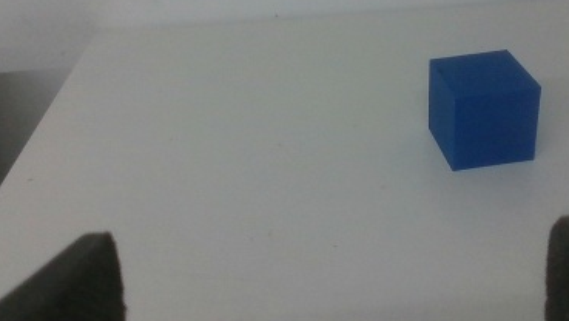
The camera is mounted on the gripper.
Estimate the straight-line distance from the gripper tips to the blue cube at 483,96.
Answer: About 28.7 cm.
